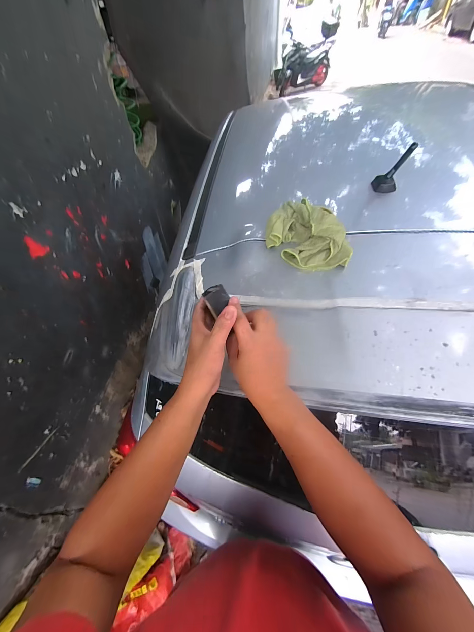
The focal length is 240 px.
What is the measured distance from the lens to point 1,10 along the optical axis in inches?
27.78

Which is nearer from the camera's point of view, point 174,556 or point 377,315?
point 377,315

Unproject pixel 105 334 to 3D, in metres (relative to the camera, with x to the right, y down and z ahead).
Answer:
(-0.734, 0.102, 1.360)

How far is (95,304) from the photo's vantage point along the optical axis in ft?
4.129

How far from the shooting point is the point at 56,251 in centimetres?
98.8

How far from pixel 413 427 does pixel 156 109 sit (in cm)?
248.7

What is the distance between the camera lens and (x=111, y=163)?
1.249 metres

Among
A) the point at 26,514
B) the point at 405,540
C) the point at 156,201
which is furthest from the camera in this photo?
the point at 156,201

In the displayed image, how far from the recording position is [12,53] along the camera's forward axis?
0.743m

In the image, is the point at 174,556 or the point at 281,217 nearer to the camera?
the point at 281,217

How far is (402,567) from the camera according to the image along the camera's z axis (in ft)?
0.846

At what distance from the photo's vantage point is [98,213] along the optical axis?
1.206m

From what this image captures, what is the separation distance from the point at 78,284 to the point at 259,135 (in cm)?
222.0

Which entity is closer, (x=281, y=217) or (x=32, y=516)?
(x=281, y=217)

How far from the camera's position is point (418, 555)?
26.4 centimetres

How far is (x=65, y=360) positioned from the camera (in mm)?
1096

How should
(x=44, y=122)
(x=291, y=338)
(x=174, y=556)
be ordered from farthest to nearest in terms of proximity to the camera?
(x=174, y=556) > (x=44, y=122) > (x=291, y=338)

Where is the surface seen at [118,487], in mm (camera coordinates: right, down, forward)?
(-148, 216, 306)

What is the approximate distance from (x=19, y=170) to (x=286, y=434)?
112.2cm

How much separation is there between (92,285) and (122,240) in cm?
35.5

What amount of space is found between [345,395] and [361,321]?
13.4 cm

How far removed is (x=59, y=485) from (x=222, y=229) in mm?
1661

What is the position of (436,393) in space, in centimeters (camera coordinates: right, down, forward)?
(29.7, 11.6, 36.4)
